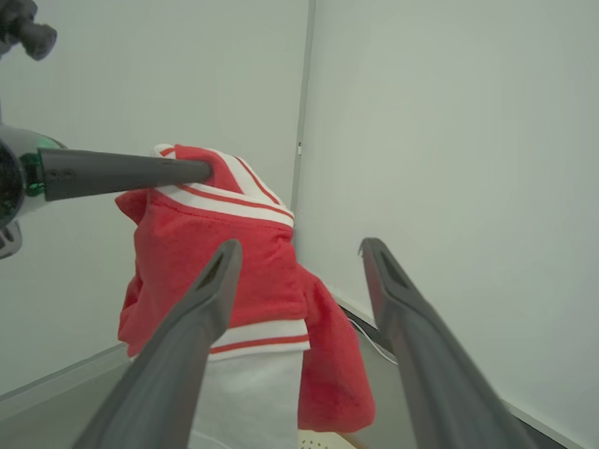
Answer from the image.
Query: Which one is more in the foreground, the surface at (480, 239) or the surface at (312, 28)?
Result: surface at (480, 239)
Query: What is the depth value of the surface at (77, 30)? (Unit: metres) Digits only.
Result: 0.418
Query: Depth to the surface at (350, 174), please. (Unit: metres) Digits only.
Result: 0.725
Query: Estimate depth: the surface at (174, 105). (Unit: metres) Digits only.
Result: 0.552
